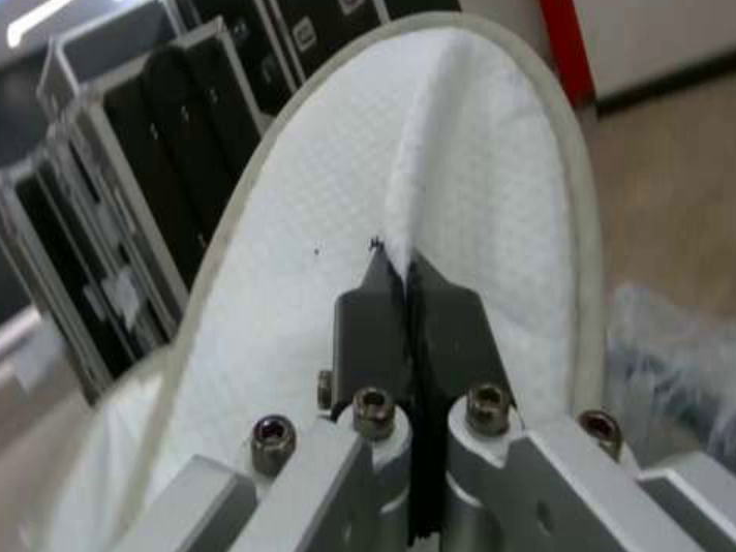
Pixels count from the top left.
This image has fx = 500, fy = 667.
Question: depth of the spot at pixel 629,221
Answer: It's roughly 102.4 centimetres from the lens.

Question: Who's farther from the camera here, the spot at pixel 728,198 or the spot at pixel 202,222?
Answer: The spot at pixel 202,222, by depth.

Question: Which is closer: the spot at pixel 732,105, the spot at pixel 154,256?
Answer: The spot at pixel 732,105 is the nearer one.

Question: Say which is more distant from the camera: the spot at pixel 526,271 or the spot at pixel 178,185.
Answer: That's the spot at pixel 178,185.

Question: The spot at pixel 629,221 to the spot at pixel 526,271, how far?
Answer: Around 100.7 centimetres, point to point.

